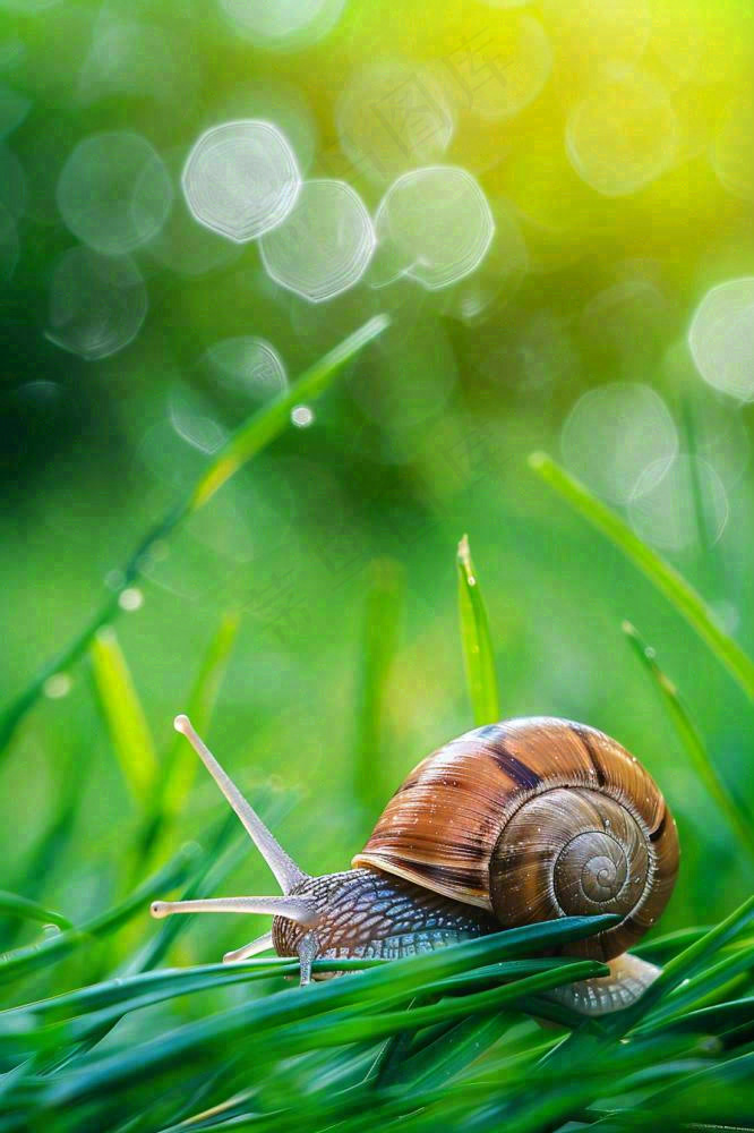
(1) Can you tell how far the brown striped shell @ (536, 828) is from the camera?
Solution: Maybe 186 mm.
